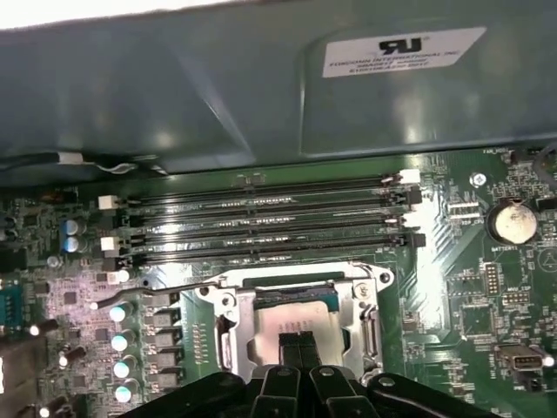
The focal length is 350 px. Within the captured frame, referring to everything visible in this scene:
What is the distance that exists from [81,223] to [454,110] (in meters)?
0.182

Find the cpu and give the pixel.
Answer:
(263, 347)

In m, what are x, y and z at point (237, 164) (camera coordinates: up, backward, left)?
(0.025, -0.180, 0.021)

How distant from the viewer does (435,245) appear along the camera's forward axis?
6.97 inches

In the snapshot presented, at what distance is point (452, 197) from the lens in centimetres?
17.7

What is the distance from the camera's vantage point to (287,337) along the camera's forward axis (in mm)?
159

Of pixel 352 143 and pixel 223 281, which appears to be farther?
pixel 223 281

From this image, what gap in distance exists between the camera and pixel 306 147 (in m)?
0.156

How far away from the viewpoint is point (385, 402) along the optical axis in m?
0.102

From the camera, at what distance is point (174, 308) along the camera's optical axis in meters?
0.183

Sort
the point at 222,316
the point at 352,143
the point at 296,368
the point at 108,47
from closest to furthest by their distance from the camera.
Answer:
1. the point at 108,47
2. the point at 296,368
3. the point at 352,143
4. the point at 222,316

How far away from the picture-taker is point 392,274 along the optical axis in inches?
6.95

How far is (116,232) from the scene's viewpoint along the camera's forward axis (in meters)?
0.176

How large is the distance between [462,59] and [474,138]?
0.340ft

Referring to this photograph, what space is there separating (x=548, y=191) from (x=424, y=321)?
0.093 meters

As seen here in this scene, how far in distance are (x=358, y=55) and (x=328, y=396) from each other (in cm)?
8.7

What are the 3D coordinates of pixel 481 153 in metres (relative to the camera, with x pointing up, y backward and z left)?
(0.030, -0.177, -0.106)
